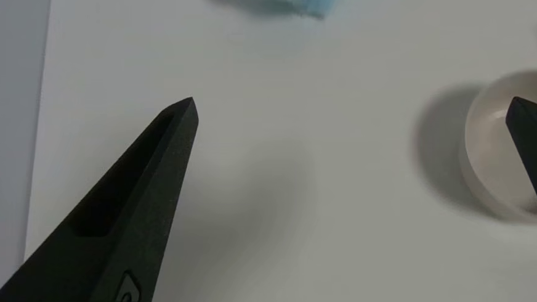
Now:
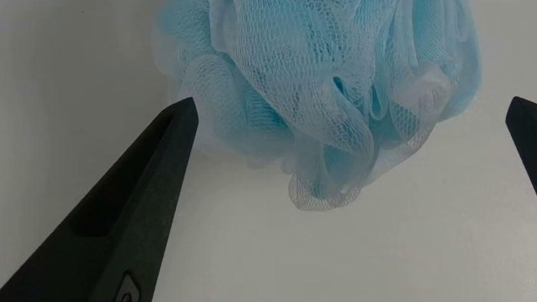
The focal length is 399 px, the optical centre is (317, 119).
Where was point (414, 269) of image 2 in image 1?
[350, 84]
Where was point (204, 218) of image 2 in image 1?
[220, 66]
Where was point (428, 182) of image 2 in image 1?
[358, 37]
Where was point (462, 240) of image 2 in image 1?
[380, 66]
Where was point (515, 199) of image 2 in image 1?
[412, 42]
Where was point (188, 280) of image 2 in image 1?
[207, 101]
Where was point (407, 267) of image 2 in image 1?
[346, 83]
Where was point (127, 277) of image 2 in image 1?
on the gripper
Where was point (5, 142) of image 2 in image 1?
[106, 36]
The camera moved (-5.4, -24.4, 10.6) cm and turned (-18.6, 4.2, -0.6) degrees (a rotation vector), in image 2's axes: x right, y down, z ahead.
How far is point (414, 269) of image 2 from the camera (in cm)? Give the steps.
Same point in image 1: (350, 84)
Lens distortion: small
With the camera's turn undone = (350, 84) rotated by (18.6, -4.2, 0.6) degrees = (323, -55)
Shift in y = -55 − 269 = -324 px
Pixels from centre = -55 − 119 = -174 px
Depth = (focal length × move down − pixels from centre × move ahead) ÷ shift = (399 × (-24.4) − (-174) × 10.6) ÷ (-324) = (-9735.6 − (-1844.4)) ÷ (-324) = -7891.2 ÷ (-324) = 24.4 cm
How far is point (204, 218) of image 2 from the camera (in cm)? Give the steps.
Same point in image 1: (220, 66)
Lens distortion: small
With the camera's turn undone = (220, 66) rotated by (18.6, -4.2, 0.6) degrees = (177, -81)
Shift in y = -81 − 218 = -299 px
Pixels from centre = -81 − 119 = -200 px
Depth = (focal length × move down − pixels from centre × move ahead) ÷ shift = (399 × (-24.4) − (-200) × 10.6) ÷ (-299) = (-9735.6 − (-2120)) ÷ (-299) = -7615.6 ÷ (-299) = 25.5 cm
